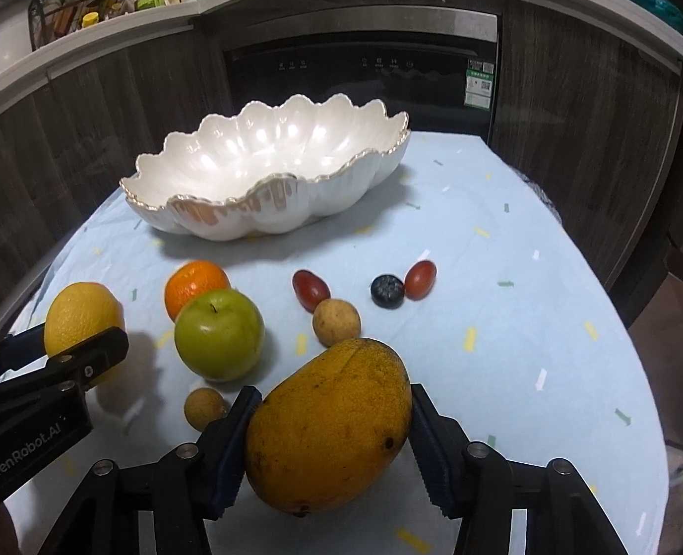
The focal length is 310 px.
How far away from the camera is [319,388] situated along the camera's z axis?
92mm

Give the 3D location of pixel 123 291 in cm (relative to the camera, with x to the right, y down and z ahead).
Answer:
(-18.4, 0.7, 21.1)

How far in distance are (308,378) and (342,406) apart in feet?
0.06

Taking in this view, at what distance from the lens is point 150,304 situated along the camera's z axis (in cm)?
19.9

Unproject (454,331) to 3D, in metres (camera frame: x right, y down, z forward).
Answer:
(0.066, 0.030, 0.167)

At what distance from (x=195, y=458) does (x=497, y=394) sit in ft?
0.46

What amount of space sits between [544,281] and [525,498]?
0.18 m

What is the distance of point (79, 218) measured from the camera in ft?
1.45

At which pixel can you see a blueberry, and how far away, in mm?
[388, 291], 181 mm

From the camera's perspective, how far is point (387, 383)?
0.319 ft

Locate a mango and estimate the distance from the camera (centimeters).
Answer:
[330,425], 8.1 centimeters

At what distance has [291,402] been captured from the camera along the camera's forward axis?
3.49 inches

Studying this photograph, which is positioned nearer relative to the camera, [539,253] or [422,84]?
[539,253]

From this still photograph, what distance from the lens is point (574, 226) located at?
43.7cm

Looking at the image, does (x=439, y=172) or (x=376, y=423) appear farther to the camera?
(x=439, y=172)

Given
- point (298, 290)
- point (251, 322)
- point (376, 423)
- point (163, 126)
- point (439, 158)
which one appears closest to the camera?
point (376, 423)

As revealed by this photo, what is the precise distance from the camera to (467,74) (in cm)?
38.3

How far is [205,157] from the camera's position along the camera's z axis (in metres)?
0.34
